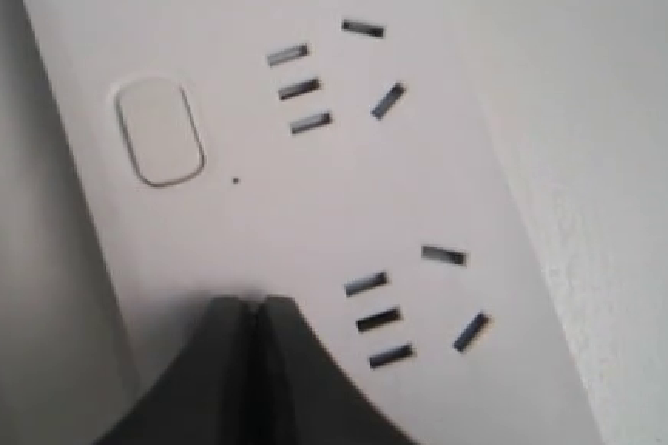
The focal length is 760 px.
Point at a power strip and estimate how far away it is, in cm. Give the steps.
Location: (273, 124)
Edge pixels: (113, 284), (492, 153)
Size in pixels = sqrt((492 - 113)**2 + (284 - 153)**2) = 401 px
True size ~ 6.8 cm
Depth = focal length * true size / size in pixels = 760 * 6.8 / 401 = 12.9 cm
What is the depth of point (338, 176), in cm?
12.8
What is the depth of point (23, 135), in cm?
13.5
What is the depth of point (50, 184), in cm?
13.5
